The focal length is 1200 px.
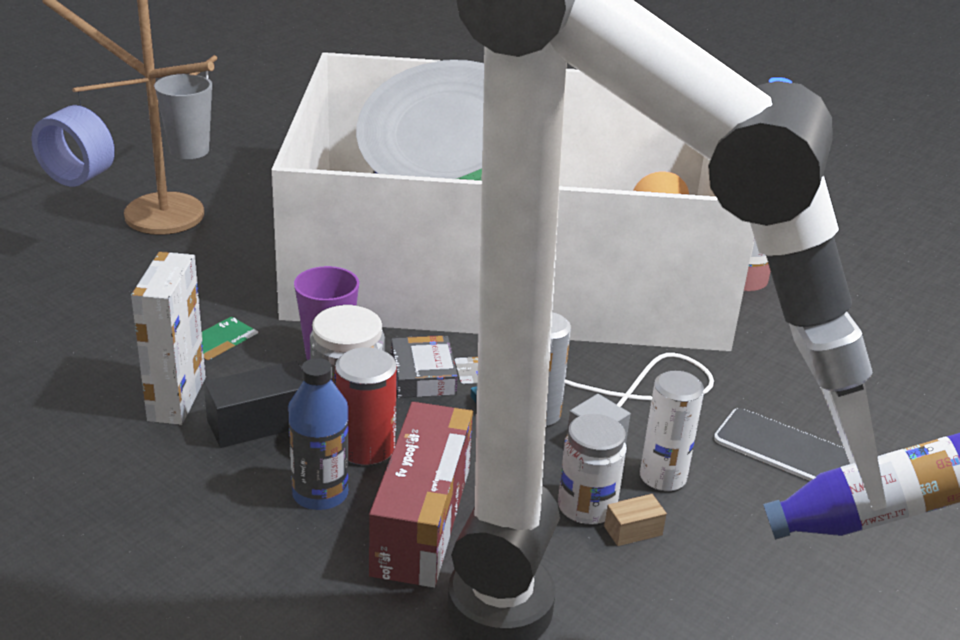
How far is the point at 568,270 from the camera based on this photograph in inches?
60.12

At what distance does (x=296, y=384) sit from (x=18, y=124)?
0.978m

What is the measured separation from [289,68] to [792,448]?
1.340m

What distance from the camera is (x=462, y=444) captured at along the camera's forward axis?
4.130ft

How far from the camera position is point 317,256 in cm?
153.3

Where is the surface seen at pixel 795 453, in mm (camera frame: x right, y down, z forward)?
(368, 156, 1396)

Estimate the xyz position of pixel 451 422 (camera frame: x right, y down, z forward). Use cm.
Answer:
(-3.1, 11.0, 128.7)

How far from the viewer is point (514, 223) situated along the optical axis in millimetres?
914

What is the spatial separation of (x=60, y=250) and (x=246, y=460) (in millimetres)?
556

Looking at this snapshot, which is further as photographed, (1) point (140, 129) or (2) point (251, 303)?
(1) point (140, 129)

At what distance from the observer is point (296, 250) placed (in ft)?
5.018

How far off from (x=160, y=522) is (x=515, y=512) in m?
0.414

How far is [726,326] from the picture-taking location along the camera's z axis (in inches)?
61.50

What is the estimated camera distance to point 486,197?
0.919 meters

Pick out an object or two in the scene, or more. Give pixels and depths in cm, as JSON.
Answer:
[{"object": "can", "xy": [368, 403], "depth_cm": 129.8}]

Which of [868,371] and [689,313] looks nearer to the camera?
[868,371]

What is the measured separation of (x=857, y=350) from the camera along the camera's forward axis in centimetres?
86.3

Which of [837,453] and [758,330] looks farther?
[758,330]
